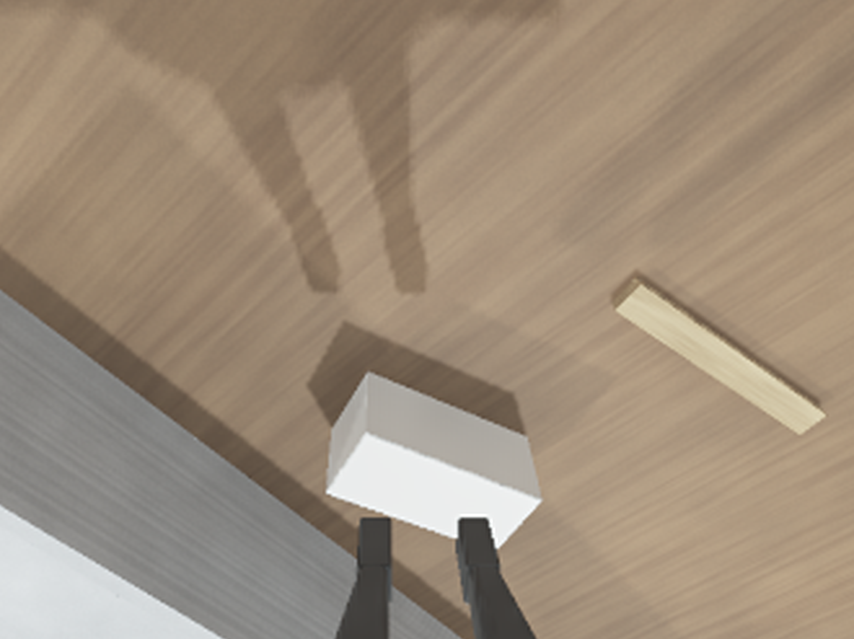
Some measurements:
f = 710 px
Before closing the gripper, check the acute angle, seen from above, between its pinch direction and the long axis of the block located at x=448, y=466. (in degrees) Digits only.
27
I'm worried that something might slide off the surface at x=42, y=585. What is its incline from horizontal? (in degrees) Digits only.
0
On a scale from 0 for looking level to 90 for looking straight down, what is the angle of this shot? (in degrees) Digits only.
58
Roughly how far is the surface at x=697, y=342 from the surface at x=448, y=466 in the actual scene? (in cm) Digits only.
8.0
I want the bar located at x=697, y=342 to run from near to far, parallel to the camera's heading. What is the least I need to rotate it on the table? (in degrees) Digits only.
50
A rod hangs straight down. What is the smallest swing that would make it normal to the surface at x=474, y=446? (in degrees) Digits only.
90
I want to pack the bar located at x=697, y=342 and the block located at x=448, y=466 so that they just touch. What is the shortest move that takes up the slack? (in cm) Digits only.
5.2
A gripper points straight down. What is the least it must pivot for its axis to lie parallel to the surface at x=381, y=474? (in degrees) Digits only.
90
